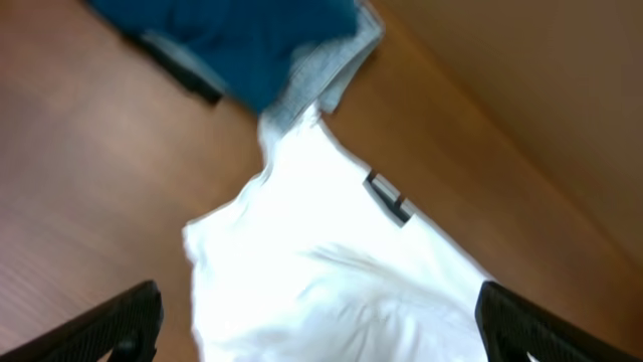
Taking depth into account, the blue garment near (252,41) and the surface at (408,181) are 26.8 cm apart.
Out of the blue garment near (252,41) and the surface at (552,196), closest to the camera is the blue garment near (252,41).
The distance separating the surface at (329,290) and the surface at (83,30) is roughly 40.5 cm.
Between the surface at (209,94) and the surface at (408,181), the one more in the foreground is the surface at (209,94).
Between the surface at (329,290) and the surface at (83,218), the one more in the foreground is the surface at (83,218).
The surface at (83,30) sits 34.8 cm from the camera.
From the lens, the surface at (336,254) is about 41.7 cm away.
